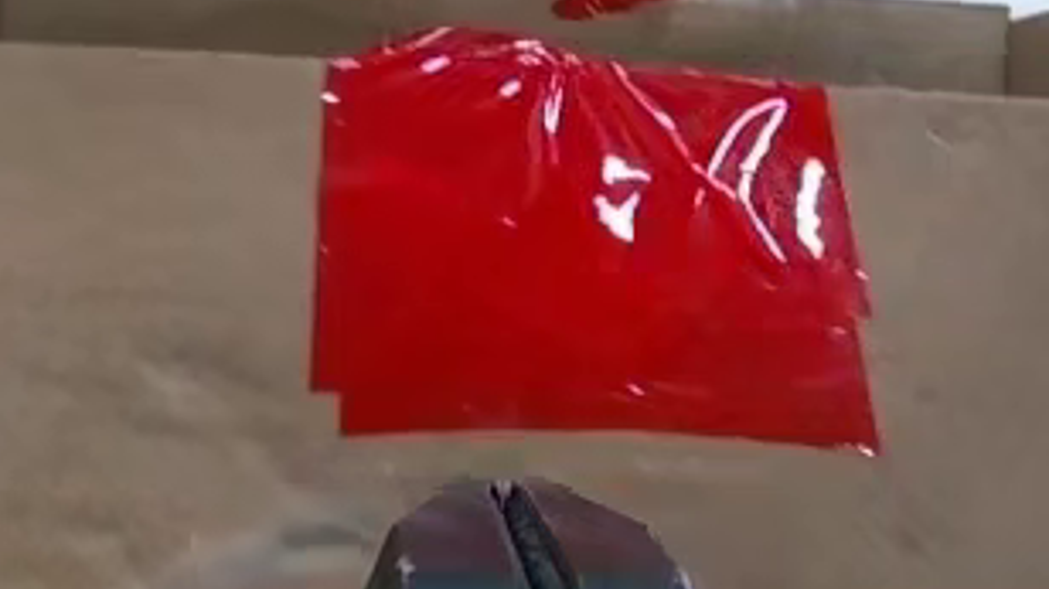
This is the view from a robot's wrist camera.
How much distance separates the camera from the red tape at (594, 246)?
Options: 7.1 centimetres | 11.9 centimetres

11.9 centimetres

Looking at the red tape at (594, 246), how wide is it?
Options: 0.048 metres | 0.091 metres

0.048 metres

